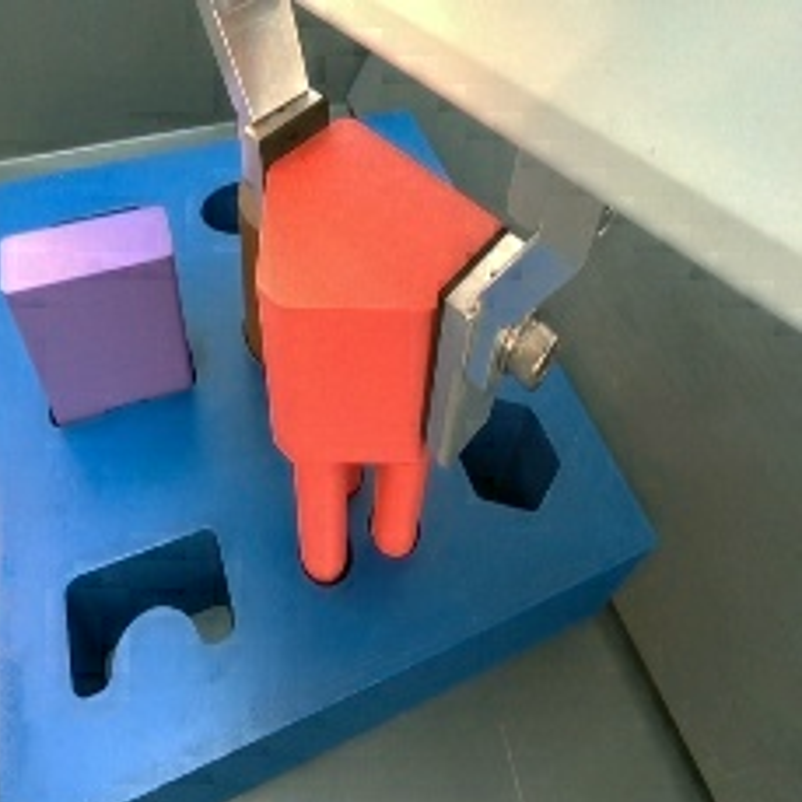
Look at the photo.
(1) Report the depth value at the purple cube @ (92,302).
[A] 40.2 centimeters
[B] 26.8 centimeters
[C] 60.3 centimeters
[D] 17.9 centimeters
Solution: D
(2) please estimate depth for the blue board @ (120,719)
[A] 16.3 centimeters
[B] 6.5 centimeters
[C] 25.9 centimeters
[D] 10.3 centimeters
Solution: A
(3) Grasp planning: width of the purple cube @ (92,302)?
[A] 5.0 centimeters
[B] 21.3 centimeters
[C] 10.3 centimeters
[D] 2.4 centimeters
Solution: A
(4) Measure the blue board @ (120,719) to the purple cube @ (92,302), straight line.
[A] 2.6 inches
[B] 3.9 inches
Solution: B
